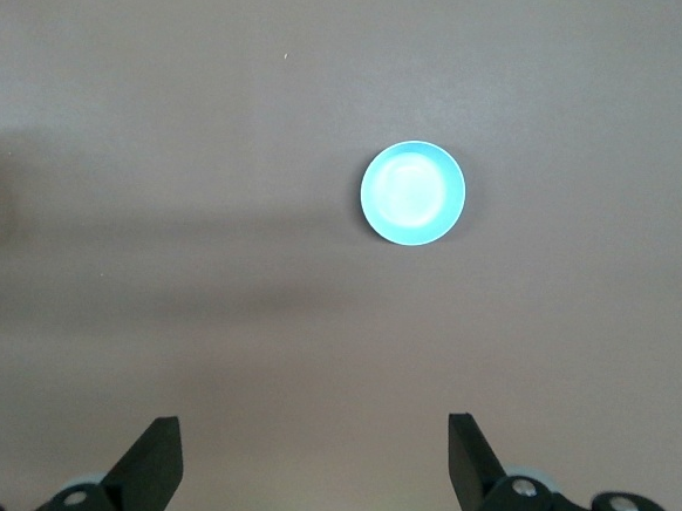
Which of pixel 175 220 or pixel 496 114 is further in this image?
pixel 175 220

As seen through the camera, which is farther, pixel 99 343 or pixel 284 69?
pixel 99 343

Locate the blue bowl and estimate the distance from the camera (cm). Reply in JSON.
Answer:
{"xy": [413, 192], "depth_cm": 54.8}

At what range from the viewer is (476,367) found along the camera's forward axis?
606mm

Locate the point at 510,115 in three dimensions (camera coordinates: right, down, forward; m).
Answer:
(0.202, -0.167, 0.537)

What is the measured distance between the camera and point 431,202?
0.55 meters

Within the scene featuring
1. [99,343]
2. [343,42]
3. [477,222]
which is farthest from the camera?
[99,343]

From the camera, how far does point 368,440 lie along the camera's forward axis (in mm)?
633

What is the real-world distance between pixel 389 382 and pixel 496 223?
253mm

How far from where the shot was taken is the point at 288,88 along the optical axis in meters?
0.54

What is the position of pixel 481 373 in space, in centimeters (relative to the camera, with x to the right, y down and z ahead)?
(18.9, 15.9, 60.7)

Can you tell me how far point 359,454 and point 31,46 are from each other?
26.27 inches

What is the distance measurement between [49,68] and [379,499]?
28.14 inches

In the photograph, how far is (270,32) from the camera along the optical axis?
52.6 cm

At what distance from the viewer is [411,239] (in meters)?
0.55

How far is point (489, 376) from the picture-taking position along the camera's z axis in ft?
2.00

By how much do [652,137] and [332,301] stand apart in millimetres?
439

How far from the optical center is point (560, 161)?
0.55 meters
